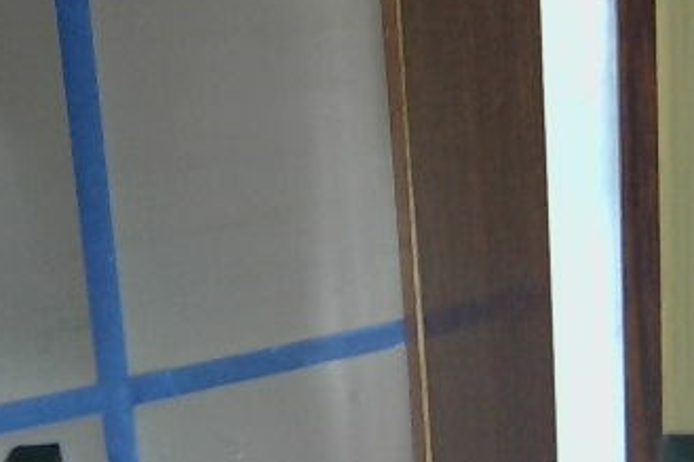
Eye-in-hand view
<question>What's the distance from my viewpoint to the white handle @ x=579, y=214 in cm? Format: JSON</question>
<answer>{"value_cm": 17.4}</answer>
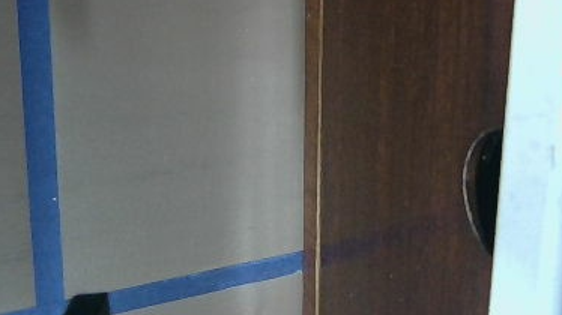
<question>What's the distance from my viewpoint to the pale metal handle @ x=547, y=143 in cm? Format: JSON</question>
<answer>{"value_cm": 11.9}</answer>
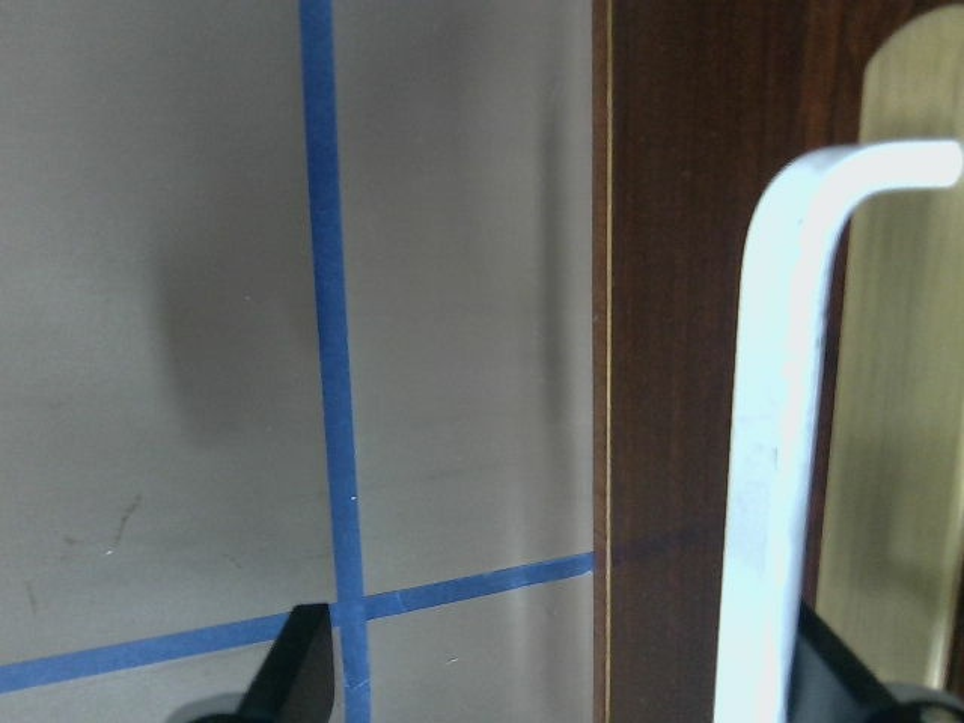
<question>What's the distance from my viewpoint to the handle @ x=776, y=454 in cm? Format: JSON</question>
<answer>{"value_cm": 11.9}</answer>
